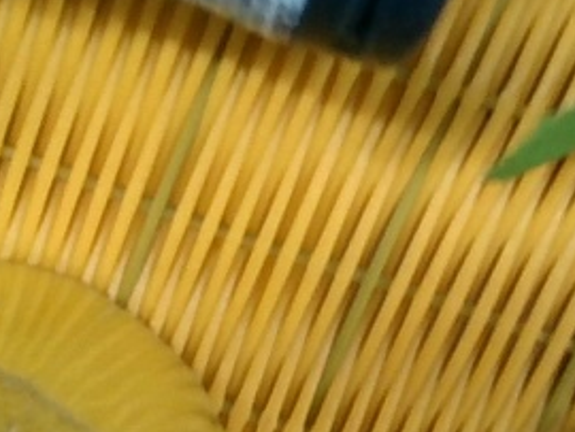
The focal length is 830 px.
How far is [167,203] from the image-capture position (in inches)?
6.24

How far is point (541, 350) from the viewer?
0.164 m

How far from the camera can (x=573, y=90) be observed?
153 millimetres

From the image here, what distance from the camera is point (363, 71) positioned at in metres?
0.155

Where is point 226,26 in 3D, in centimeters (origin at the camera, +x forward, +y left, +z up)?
(15.3, 1.1, 3.4)

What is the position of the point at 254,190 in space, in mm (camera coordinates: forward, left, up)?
(157, 6, 5)

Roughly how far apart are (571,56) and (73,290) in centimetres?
10.1

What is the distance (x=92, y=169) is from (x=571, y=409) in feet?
0.348

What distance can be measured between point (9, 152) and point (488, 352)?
0.332 ft

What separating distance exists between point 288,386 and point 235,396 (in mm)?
11

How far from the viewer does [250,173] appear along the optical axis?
0.159 metres

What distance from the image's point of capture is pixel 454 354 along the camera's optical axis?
16.3 centimetres

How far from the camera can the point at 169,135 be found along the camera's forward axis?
0.513ft

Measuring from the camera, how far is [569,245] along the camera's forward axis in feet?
0.522

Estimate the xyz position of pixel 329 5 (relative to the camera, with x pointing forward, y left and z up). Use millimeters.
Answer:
(112, -5, 28)

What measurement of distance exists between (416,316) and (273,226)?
0.108 ft

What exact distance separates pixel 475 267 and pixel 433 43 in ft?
0.140

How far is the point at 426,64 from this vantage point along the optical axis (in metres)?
0.152
